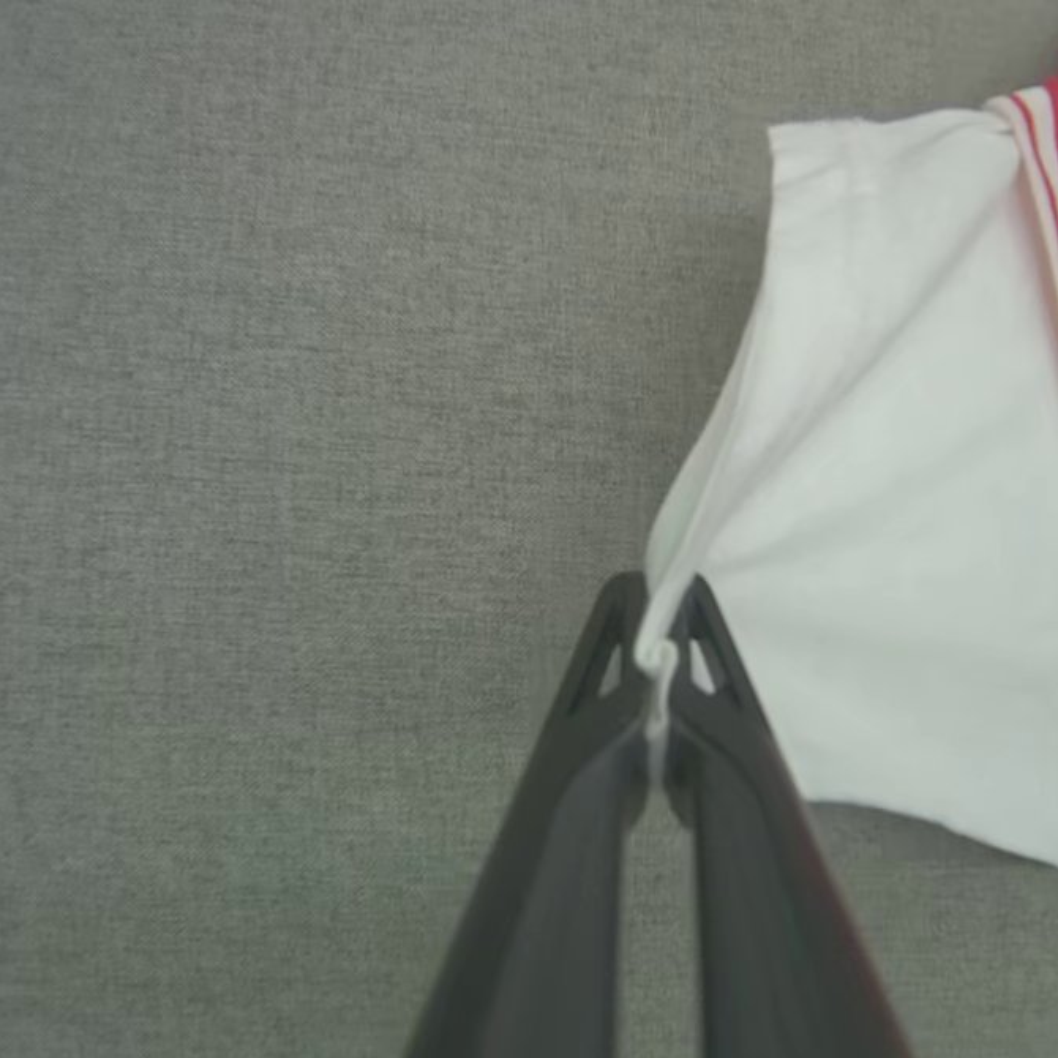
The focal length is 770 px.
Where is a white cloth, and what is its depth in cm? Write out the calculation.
Position in the image: (886, 507)
Endpoints: (857, 802), (954, 111)
Size in the image = sqrt((954 - 857)^2 + (802 - 111)^2) = 698 px
Physical size: about 14.6 cm
Depth = focal length * physical size / size in the image = 770 * 14.6 / 698 = 16.1 cm
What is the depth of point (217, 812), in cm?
14.8
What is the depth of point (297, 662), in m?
0.152
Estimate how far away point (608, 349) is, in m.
0.168
